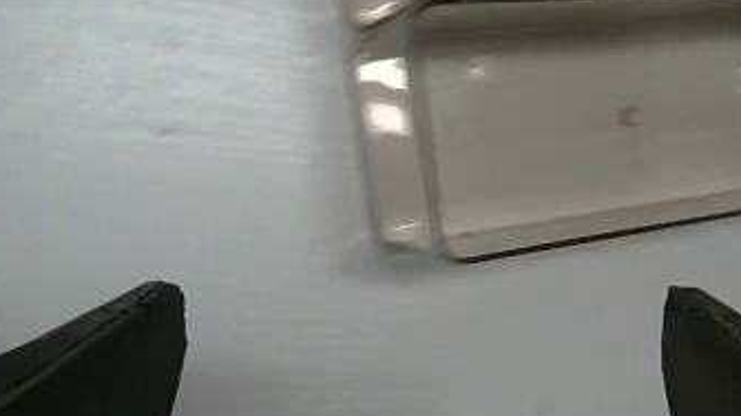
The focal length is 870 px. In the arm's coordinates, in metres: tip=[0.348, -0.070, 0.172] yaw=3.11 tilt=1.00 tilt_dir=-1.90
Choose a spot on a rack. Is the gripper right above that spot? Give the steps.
Rack: pixel (644, 122)
Going straight down, the gripper lands at: (246, 279)
Gap right in the picture ≈ 0.159 m
Gap up in the picture ≈ 0.063 m
Picture right, in the arm's axes = (cos(yaw), sin(yaw)) = (cos(3.11), sin(3.11)) = (-1.000, 0.032)
Picture up, in the arm's axes = (-sin(yaw), cos(yaw)) = (-0.032, -1.000)
Move = gap right × picture right + gap up × picture up = 0.159 × (-1.000, 0.032) + 0.063 × (-0.032, -1.000) = (-0.161, -0.058) m
Goal = tip + move = (0.348, -0.070) + (-0.161, -0.058) = (0.187, -0.128) m
Length of the move = √((-0.161)² + (-0.058)²) = 0.171 m
Lined up (within 0.02 m)? 0.171 ≥ 0.02, so no
